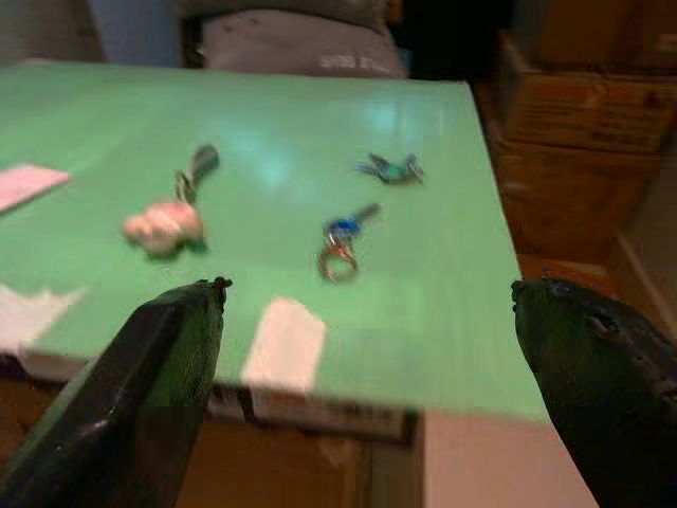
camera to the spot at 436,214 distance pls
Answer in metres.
about 0.292 m

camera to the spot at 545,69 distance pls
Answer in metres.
about 0.847 m

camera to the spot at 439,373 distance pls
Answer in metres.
about 0.189 m

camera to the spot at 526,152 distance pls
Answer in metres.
about 0.898 m

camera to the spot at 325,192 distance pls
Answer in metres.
about 0.315 m

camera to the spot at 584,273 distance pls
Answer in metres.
about 0.998 m

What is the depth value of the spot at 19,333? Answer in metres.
about 0.207 m

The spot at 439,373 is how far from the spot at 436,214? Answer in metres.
about 0.131 m

